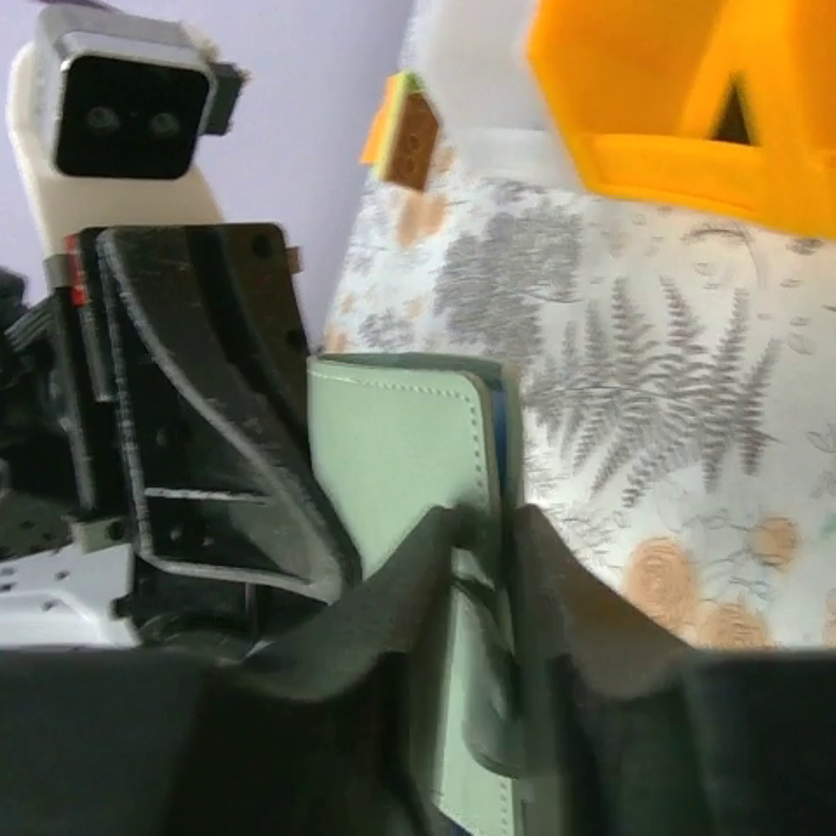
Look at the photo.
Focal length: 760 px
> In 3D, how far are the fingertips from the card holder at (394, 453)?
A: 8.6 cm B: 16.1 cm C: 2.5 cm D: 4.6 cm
C: 2.5 cm
